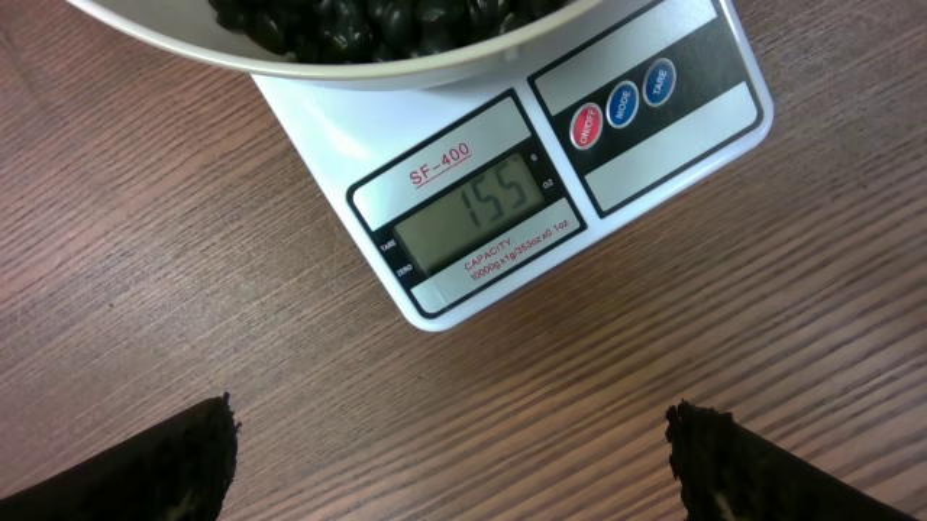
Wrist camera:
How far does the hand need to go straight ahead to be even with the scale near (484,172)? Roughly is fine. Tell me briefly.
Around 9 centimeters to go.
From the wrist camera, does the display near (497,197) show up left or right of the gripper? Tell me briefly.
Right, as far as I can tell.
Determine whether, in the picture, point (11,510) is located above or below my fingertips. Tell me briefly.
Point (11,510) appears below the fingertips in the picture.
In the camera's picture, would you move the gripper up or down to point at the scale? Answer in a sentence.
Shift up, then it points at the scale.
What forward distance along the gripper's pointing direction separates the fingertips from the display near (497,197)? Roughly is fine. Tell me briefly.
9 centimeters more.
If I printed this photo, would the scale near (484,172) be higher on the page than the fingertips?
Yes.
